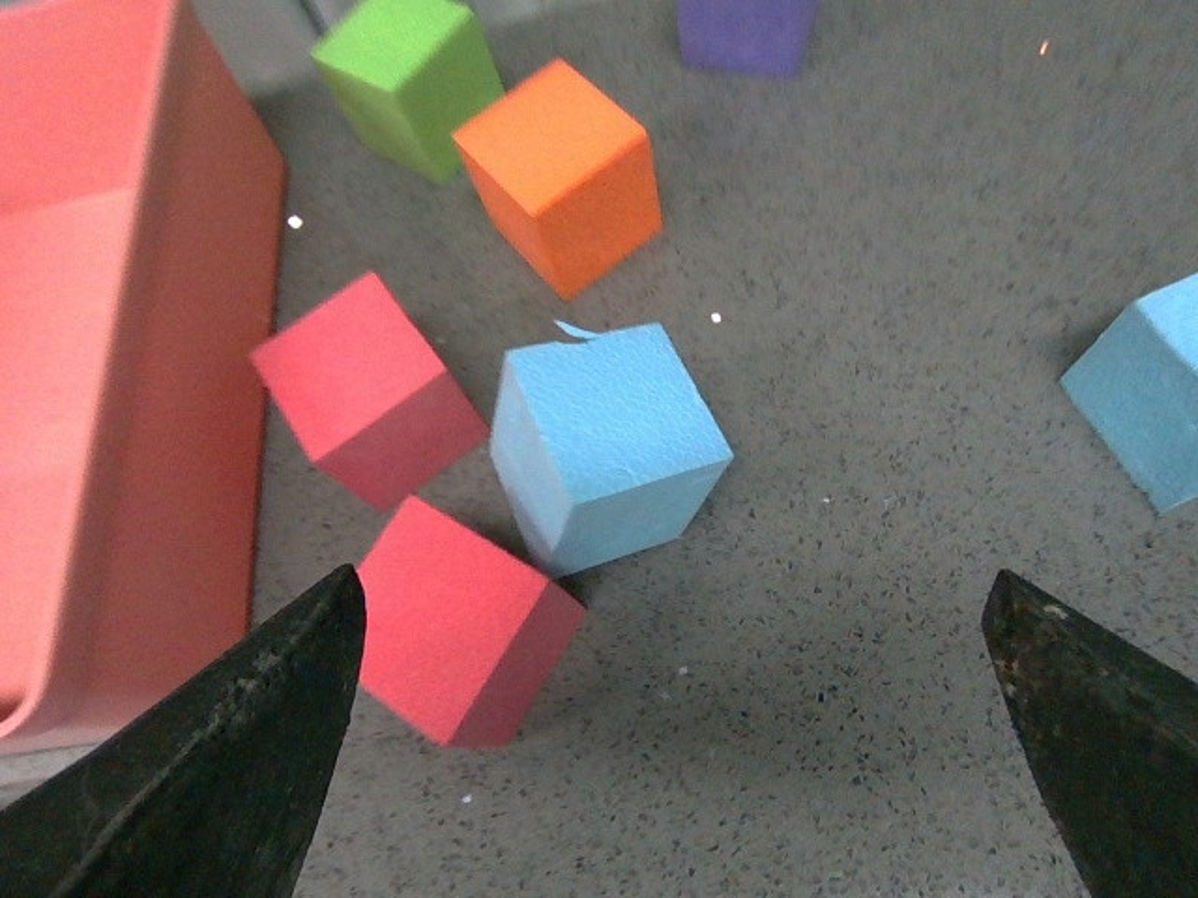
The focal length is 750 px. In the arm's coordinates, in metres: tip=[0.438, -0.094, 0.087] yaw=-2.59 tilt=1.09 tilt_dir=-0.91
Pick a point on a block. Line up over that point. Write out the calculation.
Block: at (558, 163)
Going straight down, the gripper lands at: (729, 793)
Offset right in the picture ≈ -0.044 m
Offset up in the picture ≈ 0.220 m
Picture right, in the arm's axes = (cos(yaw), sin(yaw)) = (cos(-2.59), sin(-2.59)) = (-0.852, -0.524)
Picture up, in the arm's axes = (-sin(yaw), cos(yaw)) = (0.524, -0.852)
Move = offset right × picture right + offset up × picture up = -0.044 × (-0.852, -0.524) + 0.220 × (0.524, -0.852) = (0.153, -0.164) m
Goal = tip + move = (0.438, -0.094) + (0.153, -0.164) = (0.591, -0.258) m
Length of the move = √(0.153² + (-0.164)²) = 0.224 m
Lined up already (within 0.02 m)? 0.224 ≥ 0.02, so no
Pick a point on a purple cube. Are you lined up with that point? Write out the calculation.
Purple cube: at (734, 36)
Going straight down, the gripper lands at: (729, 793)
Offset right in the picture ≈ 0.035 m
Offset up in the picture ≈ 0.330 m
Picture right, in the arm's axes = (cos(yaw), sin(yaw)) = (cos(-2.59), sin(-2.59)) = (-0.852, -0.524)
Picture up, in the arm's axes = (-sin(yaw), cos(yaw)) = (0.524, -0.852)
Move = offset right × picture right + offset up × picture up = 0.035 × (-0.852, -0.524) + 0.330 × (0.524, -0.852) = (0.143, -0.300) m
Goal = tip + move = (0.438, -0.094) + (0.143, -0.300) = (0.581, -0.394) m
Length of the move = √(0.143² + (-0.300)²) = 0.332 m
Lined up (within 0.02 m)? 0.332 ≥ 0.02, so no
